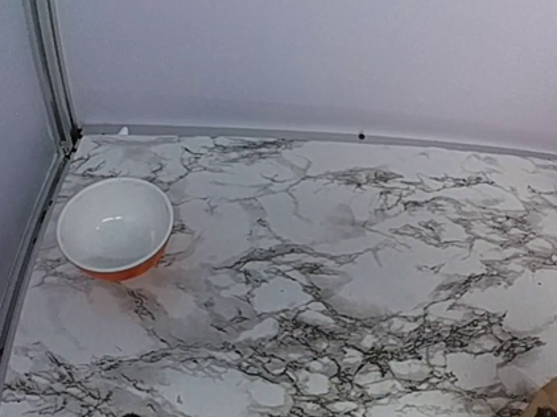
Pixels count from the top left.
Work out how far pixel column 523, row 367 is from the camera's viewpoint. Estimated at 38.8 cm.
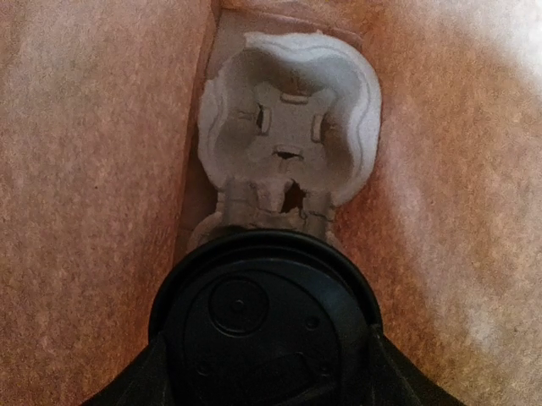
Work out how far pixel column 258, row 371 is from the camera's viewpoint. Estimated at 8.0 cm.
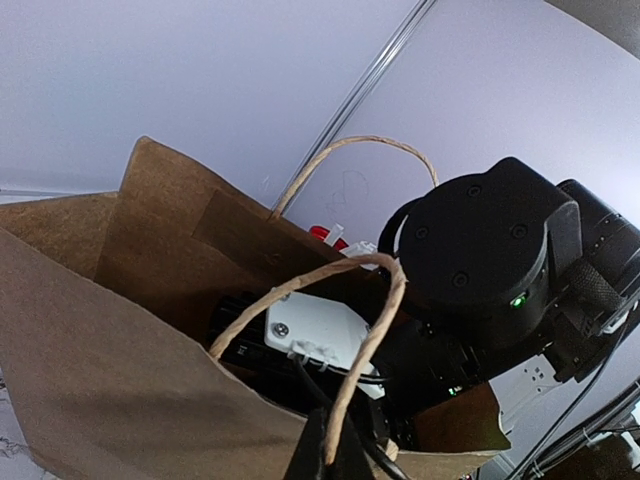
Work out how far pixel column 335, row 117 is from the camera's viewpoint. Estimated at 89.8 cm.
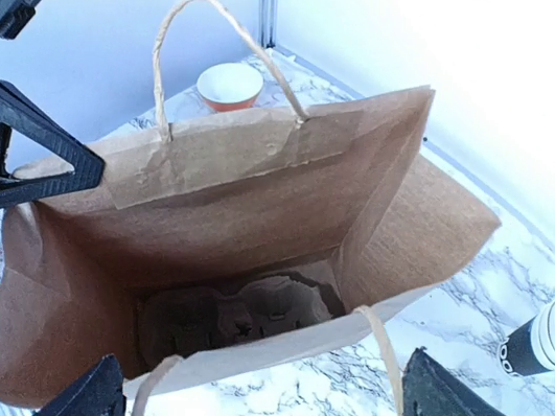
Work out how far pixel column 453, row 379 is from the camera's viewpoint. Estimated at 7.7 cm.
